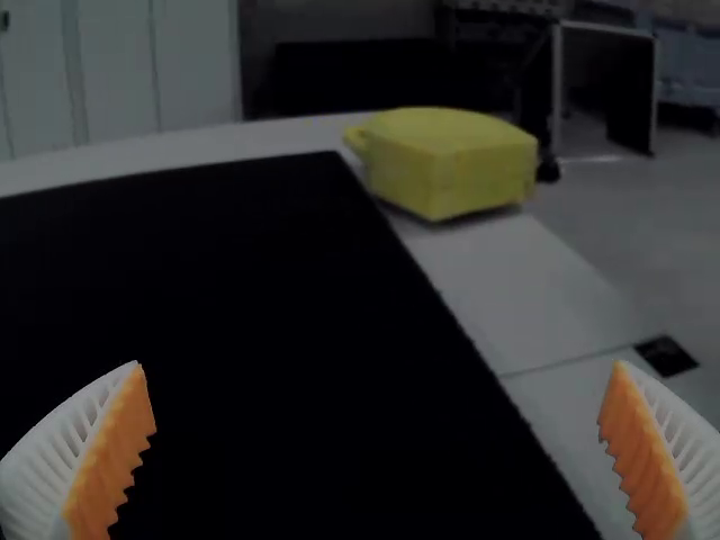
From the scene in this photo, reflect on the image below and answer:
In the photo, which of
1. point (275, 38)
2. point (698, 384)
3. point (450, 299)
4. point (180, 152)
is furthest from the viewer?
point (275, 38)

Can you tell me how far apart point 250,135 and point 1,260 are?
20.69 inches

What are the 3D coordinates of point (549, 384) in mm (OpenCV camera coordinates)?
(140, 79, 458)

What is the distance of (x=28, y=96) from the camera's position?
2.965 metres

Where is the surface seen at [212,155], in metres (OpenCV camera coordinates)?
(-0.242, -0.195, 0.924)

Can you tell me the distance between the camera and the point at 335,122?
109.8 cm

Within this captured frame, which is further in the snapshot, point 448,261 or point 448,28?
point 448,28

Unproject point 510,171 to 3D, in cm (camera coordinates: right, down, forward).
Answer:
(16.2, -12.6, 68.9)

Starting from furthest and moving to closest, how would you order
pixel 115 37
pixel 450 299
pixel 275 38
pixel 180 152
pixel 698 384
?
pixel 275 38, pixel 115 37, pixel 180 152, pixel 450 299, pixel 698 384

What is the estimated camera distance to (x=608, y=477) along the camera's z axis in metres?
0.363

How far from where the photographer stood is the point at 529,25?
3.913 m

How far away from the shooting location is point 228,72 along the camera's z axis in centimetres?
327.0

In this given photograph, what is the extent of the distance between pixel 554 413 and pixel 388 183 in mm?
365

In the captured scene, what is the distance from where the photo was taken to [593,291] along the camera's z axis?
0.582 meters

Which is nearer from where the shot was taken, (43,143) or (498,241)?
(498,241)

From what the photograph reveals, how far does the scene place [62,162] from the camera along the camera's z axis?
0.933 meters

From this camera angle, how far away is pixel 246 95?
3806 mm

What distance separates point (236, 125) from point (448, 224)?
0.548m

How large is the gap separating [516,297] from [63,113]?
130.75 inches

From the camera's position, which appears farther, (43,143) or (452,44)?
(452,44)

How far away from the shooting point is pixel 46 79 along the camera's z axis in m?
2.955

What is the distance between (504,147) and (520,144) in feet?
0.079

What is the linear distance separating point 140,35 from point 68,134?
2.379 ft
